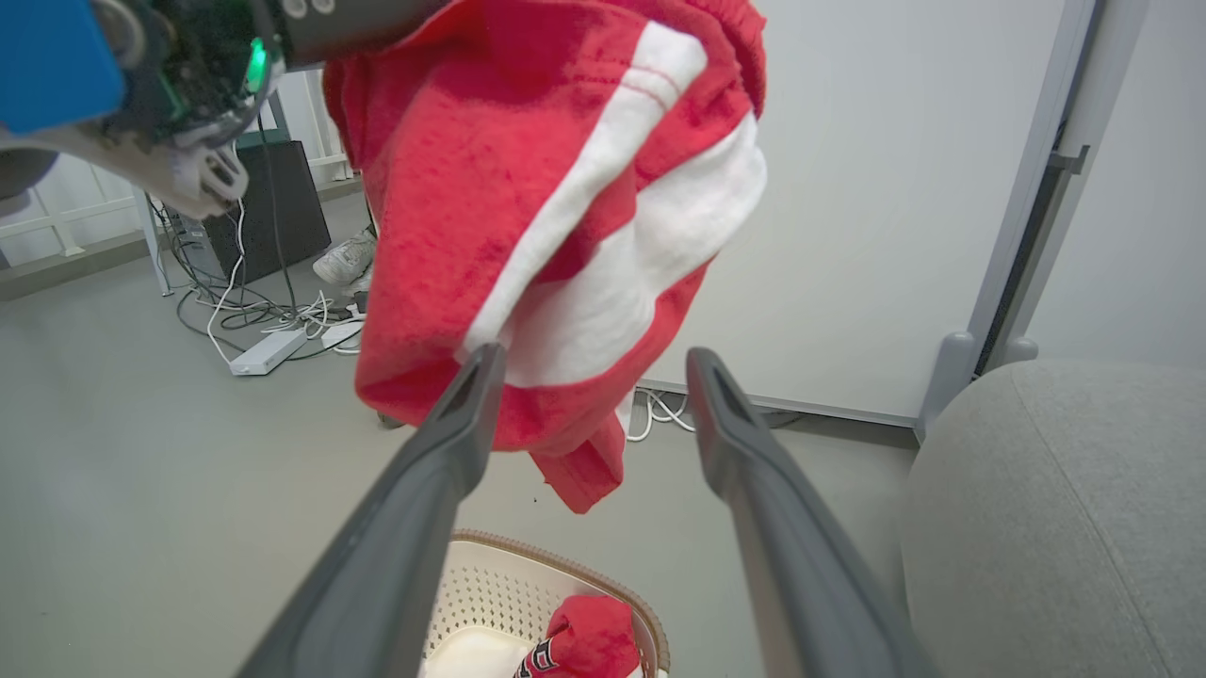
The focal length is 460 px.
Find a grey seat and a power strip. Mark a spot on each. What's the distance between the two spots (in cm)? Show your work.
Grey seat: at (1052, 521), depth ~ 27.8 cm
Power strip: at (278, 345), depth ~ 121.6 cm
Gap in the image plane ~ 115.1 cm
Depth gap = 121.6 - 27.8 = 93.8 cm
Distance = sqrt(gap in the image plane**2 + depth gap**2) = sqrt(115.1**2 + 93.8**2) = 148.5 cm
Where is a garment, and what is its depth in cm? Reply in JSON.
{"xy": [546, 123], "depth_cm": 10.0}
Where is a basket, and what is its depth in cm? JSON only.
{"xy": [509, 582], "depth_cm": 49.2}
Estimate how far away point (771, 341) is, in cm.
75.6
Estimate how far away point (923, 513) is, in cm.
44.0
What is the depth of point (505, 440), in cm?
11.6
